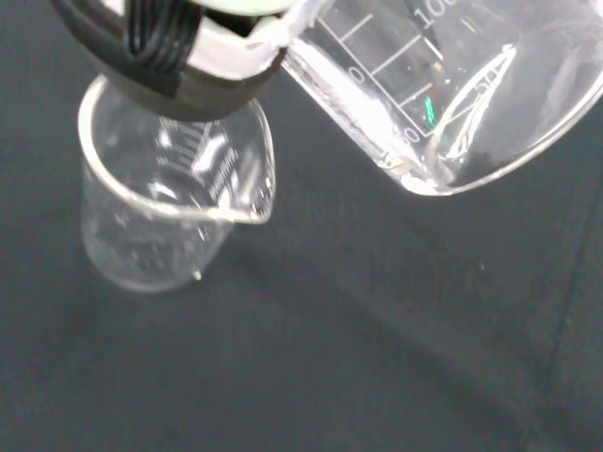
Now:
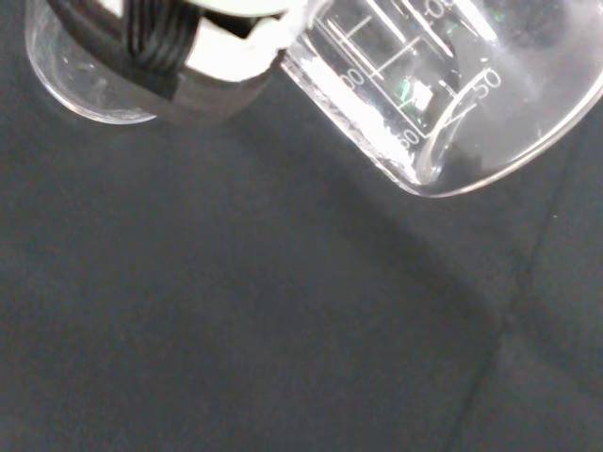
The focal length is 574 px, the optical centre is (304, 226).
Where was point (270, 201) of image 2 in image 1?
[299, 341]
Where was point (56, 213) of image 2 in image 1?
[117, 375]
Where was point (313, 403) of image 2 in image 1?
out of view
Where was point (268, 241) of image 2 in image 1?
[299, 378]
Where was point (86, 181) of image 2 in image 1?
[141, 344]
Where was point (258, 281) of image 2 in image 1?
[293, 417]
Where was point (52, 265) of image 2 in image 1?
[115, 421]
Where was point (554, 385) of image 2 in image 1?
out of view
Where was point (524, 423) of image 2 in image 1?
out of view
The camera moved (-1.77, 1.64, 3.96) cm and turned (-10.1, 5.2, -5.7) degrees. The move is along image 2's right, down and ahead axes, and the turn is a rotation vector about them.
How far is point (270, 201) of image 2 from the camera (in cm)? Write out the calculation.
Same point in image 1: (299, 341)
Lens distortion: small
Without the rotation = (299, 341) rotated by (10.1, -5.2, 5.7) degrees = (241, 235)
Shift in y = 235 - 201 = 34 px
Pixels from centre = 235 - 226 = 9 px
Depth = (focal length * move down - pixels from centre * move ahead) / shift = (574 * 1.64 - 9 * 3.96) / 34 = (941.36 - 35.64) / 34 = 905.72 / 34 = 26.6 cm
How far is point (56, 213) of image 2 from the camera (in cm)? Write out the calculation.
Same point in image 1: (117, 375)
Lens distortion: small
Without the rotation = (117, 375) rotated by (10.1, -5.2, 5.7) degrees = (54, 252)
Shift in y = 252 - 213 = 39 px
Pixels from centre = 252 - 226 = 26 px
Depth = (focal length * move down - pixels from centre * move ahead) / shift = (574 * 1.64 - 26 * 3.96) / 39 = (941.36 - 102.96) / 39 = 838.4 / 39 = 21.5 cm
